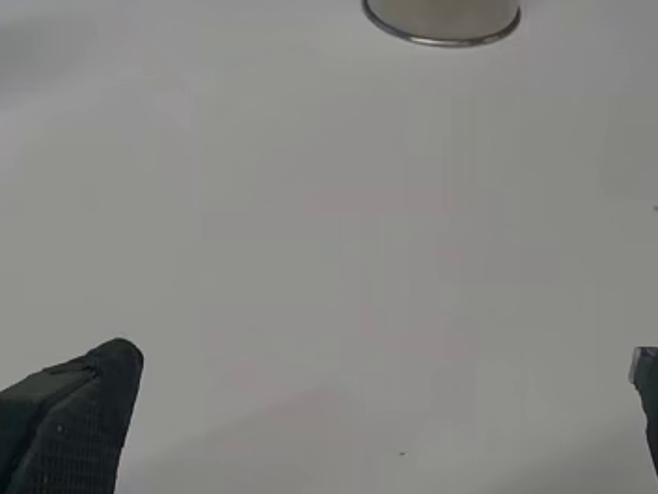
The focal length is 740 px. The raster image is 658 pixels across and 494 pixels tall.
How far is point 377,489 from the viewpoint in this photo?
0.433 ft

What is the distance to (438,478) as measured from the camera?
13.3 centimetres

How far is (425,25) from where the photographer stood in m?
0.26

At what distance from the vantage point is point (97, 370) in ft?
0.29

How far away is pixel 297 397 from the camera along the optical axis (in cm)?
14.6

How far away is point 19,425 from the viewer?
2.77 inches

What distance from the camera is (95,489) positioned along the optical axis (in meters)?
0.08

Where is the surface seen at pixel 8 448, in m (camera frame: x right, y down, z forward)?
(-0.030, 0.019, 0.067)

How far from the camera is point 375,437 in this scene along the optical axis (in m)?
0.14

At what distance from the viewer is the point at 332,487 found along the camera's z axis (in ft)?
0.43
